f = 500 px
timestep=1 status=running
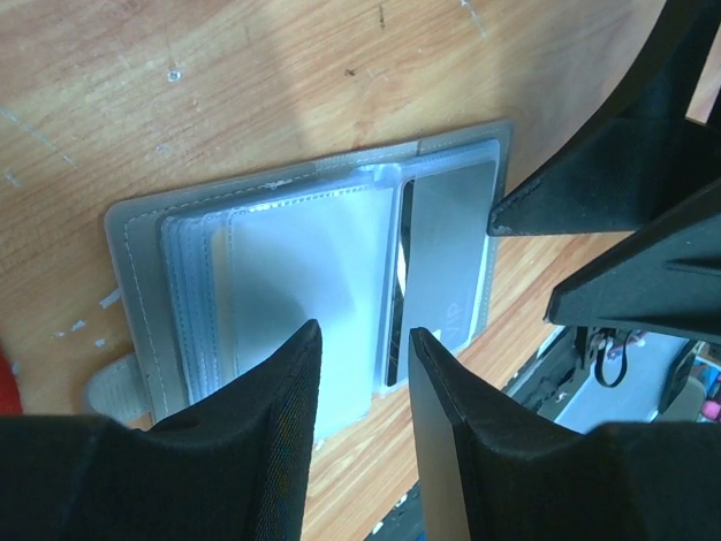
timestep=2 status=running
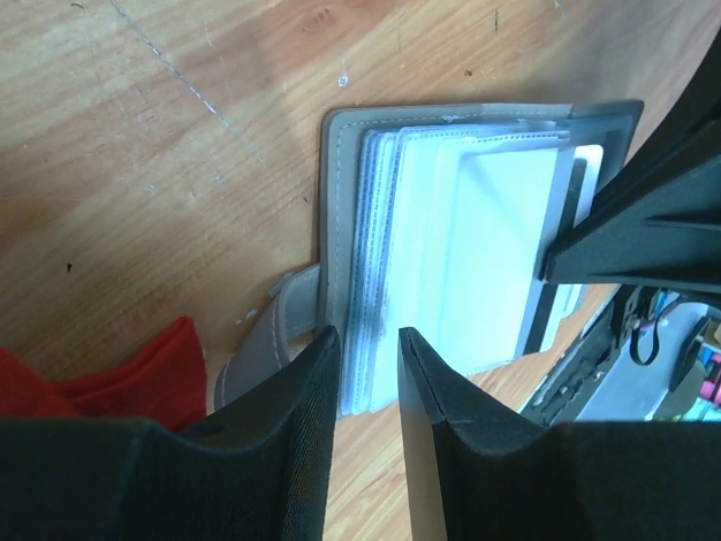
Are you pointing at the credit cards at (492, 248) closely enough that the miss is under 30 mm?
no
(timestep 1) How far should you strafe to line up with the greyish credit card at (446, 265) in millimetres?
32 mm right
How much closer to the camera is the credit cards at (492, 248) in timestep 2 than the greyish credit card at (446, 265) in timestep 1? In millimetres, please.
37 mm
